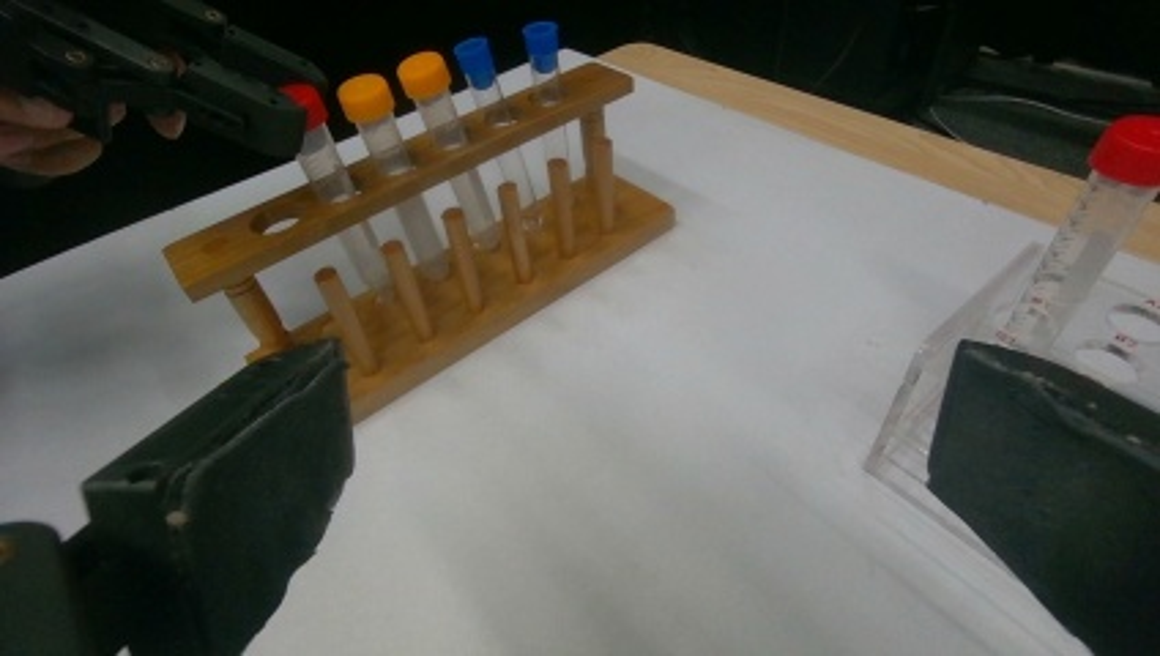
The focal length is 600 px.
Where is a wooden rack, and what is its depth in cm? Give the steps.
Location: (409, 334)
Edges: (401, 175), (480, 346)
Apparent size = sqrt((480 - 401)^2 + (346 - 175)^2) = 188 px
Physical size ≈ 9.1 cm
Depth = focal length * physical size / apparent size = 600 * 9.1 / 188 = 29.0 cm
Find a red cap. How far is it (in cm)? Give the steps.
Location: (1125, 154)
Edges: (1124, 118), (1124, 181)
Apparent size = 181 - 118 = 63 px
Physical size ≈ 1.9 cm
Depth = focal length * physical size / apparent size = 600 * 1.9 / 63 = 18.1 cm
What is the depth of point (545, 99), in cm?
30.8
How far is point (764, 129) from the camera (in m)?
0.438
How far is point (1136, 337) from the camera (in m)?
0.187
